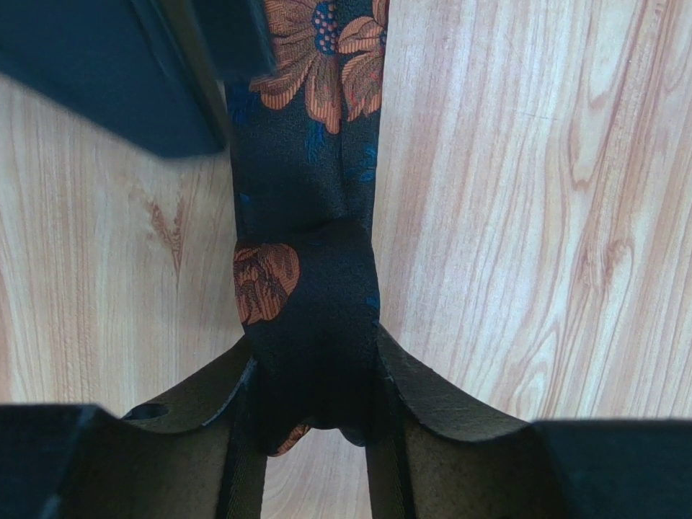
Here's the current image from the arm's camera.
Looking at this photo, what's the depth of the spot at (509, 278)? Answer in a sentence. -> Measured from the camera, the spot at (509, 278) is 0.157 metres away.
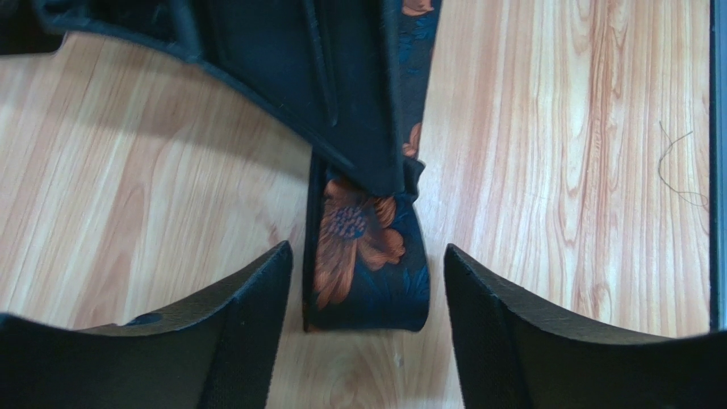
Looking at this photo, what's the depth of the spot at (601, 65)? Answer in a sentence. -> Measured from the camera, the spot at (601, 65) is 0.192 metres away.
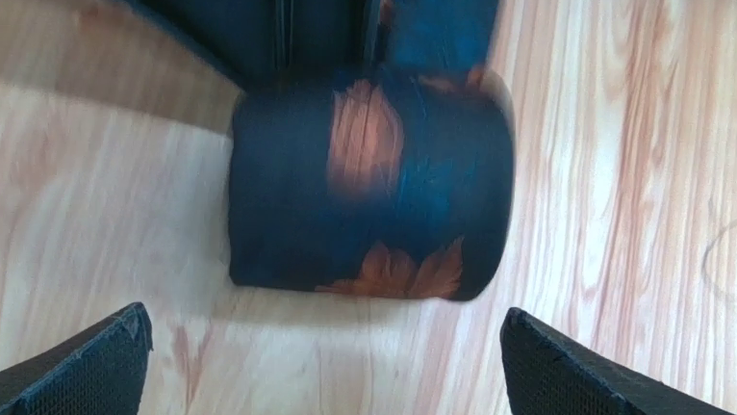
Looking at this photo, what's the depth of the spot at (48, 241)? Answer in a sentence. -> Measured from the camera, the spot at (48, 241) is 0.178 metres away.
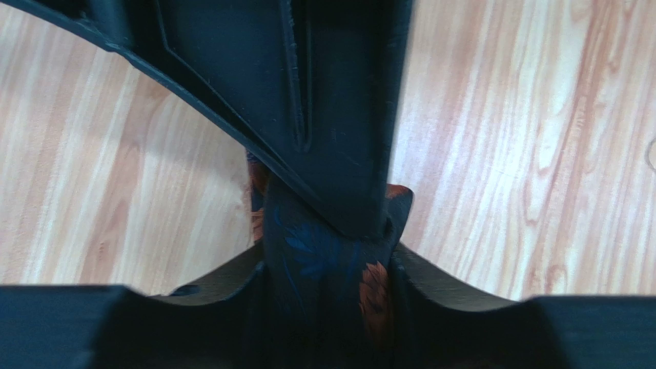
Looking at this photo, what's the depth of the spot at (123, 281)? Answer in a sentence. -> Measured from the camera, the spot at (123, 281) is 0.156 metres away.
